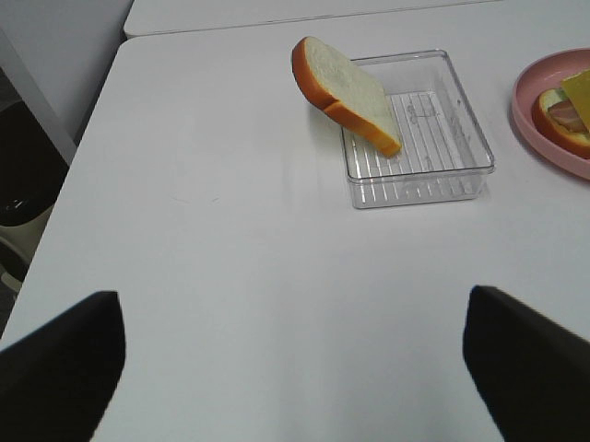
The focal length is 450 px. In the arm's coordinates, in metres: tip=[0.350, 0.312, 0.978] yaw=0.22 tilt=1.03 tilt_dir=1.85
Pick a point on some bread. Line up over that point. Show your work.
Bread: pixel (333, 83)
Going straight down, the gripper lands: below the picture
Error right in the picture ≈ 0.027 m
Error up in the picture ≈ 0.313 m
Picture right, in the arm's axes = (cos(yaw), sin(yaw)) = (cos(0.22), sin(0.22)) = (0.976, 0.218)
Picture up, in the arm's axes = (-sin(yaw), cos(yaw)) = (-0.218, 0.976)
Move = error right × picture right + error up × picture up = 0.027 × (0.976, 0.218) + 0.313 × (-0.218, 0.976) = (-0.042, 0.311) m
Goal = tip + move = (0.350, 0.312) + (-0.042, 0.311) = (0.308, 0.623) m
Distance to move = √((-0.042)² + 0.311²) = 0.314 m
Lined up before moving (within 0.02 m)? 0.314 ≥ 0.02, so no
